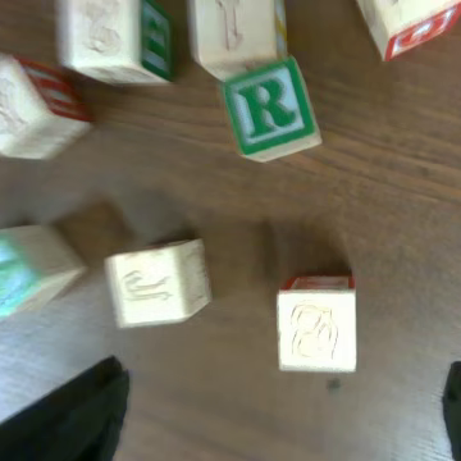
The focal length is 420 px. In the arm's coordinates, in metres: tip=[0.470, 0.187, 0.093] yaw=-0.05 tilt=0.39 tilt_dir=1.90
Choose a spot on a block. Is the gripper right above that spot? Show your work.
Block: at (316, 299)
Going straight down, the gripper lands at: (308, 311)
Gap right in the image ≈ 0.004 m
Gap up in the image ≈ 0.005 m
Image right, in the arm's axes = (cos(yaw), sin(yaw)) = (cos(-0.05), sin(-0.05)) = (0.999, -0.050)
Image up, in the arm's axes = (-sin(yaw), cos(yaw)) = (0.050, 0.999)
Move = gap right * image right + gap up * image up = 0.004 * (0.999, -0.050) + 0.005 * (0.050, 0.999) = (0.004, 0.005) m
Goal = tip + move = (0.470, 0.187) + (0.004, 0.005) = (0.474, 0.192) m
Distance to move = sqrt(0.004^2 + 0.005^2) = 0.006 m
Lined up (within 0.02 m)? 0.006 < 0.02, so yes
